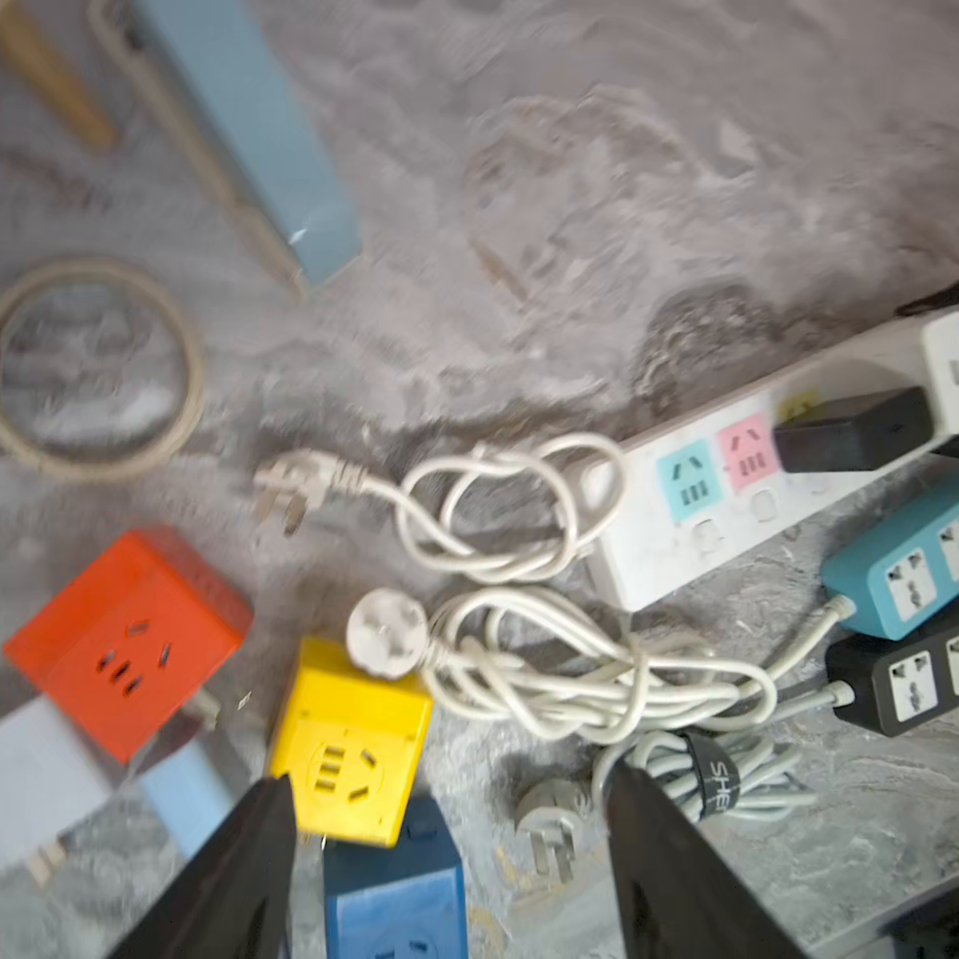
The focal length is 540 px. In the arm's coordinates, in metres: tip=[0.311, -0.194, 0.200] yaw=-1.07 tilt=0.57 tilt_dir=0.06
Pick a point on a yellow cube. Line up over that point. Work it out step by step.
Yellow cube: pixel (348, 738)
Going straight down, the gripper lands at: (366, 632)
Gap right in the image: about -0.007 m
Gap up in the image: about -0.040 m
Image right, in the arm's axes = (cos(yaw), sin(yaw)) = (cos(-1.07), sin(-1.07)) = (0.480, -0.877)
Image up, in the arm's axes = (-sin(yaw), cos(yaw)) = (0.877, 0.480)
Move = gap right * image right + gap up * image up = -0.007 * (0.480, -0.877) + (-0.040) * (0.877, 0.480) = (-0.038, -0.013) m
Goal = tip + move = (0.311, -0.194) + (-0.038, -0.013) = (0.273, -0.207) m
Length of the move = sqrt((-0.038)^2 + (-0.013)^2) = 0.040 m
Already lined up (within 0.02 m)? 0.040 >= 0.02, so no
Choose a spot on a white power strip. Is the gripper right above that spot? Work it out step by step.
White power strip: pixel (718, 506)
Going straight down, the gripper lands at: (366, 632)
Gap right in the image: about 0.196 m
Gap up in the image: about 0.050 m
Image right, in the arm's axes = (cos(yaw), sin(yaw)) = (cos(-1.07), sin(-1.07)) = (0.480, -0.877)
Image up, in the arm's axes = (-sin(yaw), cos(yaw)) = (0.877, 0.480)
Move = gap right * image right + gap up * image up = 0.196 * (0.480, -0.877) + 0.050 * (0.877, 0.480) = (0.138, -0.148) m
Goal = tip + move = (0.311, -0.194) + (0.138, -0.148) = (0.449, -0.342) m
Length of the move = sqrt(0.138^2 + (-0.148)^2) = 0.202 m
Lined up (within 0.02 m)? 0.202 >= 0.02, so no
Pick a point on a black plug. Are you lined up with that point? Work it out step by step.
Black plug: pixel (852, 427)
Going straight down, the gripper lands at: (366, 632)
Gap right in the image: about 0.234 m
Gap up in the image: about 0.085 m
Image right, in the arm's axes = (cos(yaw), sin(yaw)) = (cos(-1.07), sin(-1.07)) = (0.480, -0.877)
Image up, in the arm's axes = (-sin(yaw), cos(yaw)) = (0.877, 0.480)
Move = gap right * image right + gap up * image up = 0.234 * (0.480, -0.877) + 0.085 * (0.877, 0.480) = (0.187, -0.164) m
Goal = tip + move = (0.311, -0.194) + (0.187, -0.164) = (0.498, -0.358) m
Length of the move = sqrt(0.187^2 + (-0.164)^2) = 0.249 m
Lined up (within 0.02 m)? 0.249 >= 0.02, so no
